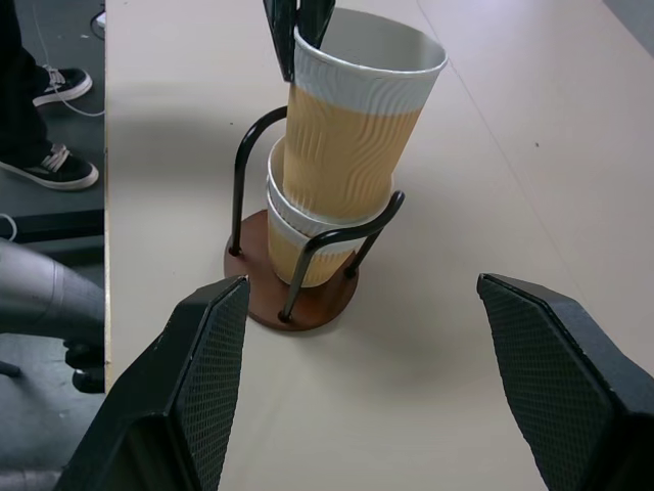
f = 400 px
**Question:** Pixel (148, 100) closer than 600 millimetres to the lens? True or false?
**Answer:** True.

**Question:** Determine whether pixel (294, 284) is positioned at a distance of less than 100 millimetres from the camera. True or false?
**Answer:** False.

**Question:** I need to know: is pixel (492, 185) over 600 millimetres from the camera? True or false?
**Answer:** False.

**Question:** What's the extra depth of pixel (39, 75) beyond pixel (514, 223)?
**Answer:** Approximately 737 millimetres.

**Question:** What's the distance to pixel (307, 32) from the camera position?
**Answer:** Approximately 163 millimetres.

